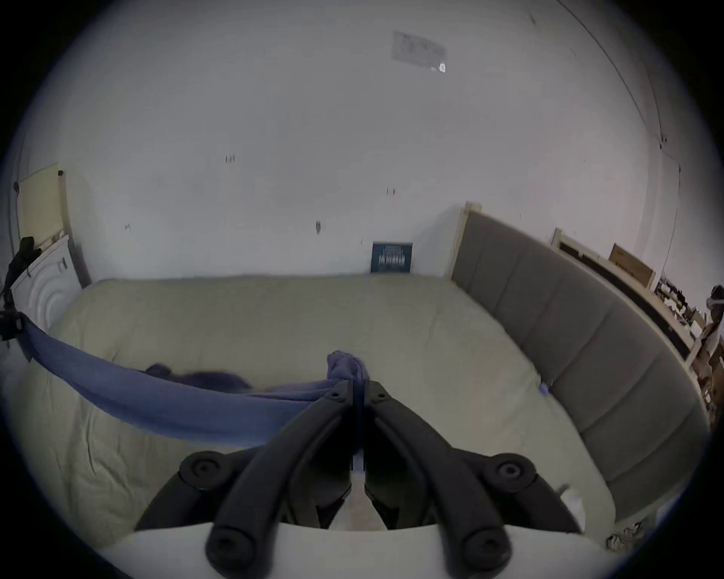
(1) How far away does the bed at (273, 321) sit from the point where this was shot?
[1] 52 cm
[2] 105 cm
[3] 438 cm
[4] 215 cm
Solution: 1
(2) What distance separates the surface at (419, 408) from the camera?
[1] 34 cm
[2] 62 cm
[3] 19 cm
Solution: 1
(3) Which of the surface at (245, 177) and the surface at (394, 264) is at the front, depth-wise?
[1] the surface at (394, 264)
[2] the surface at (245, 177)
Solution: 2
(4) Could you estimate how far the surface at (528, 414) is from the camera?
[1] 42 cm
[2] 30 cm
Solution: 2
(5) What depth does the camera see the surface at (503, 377) at?
[1] 38 cm
[2] 55 cm
Solution: 1
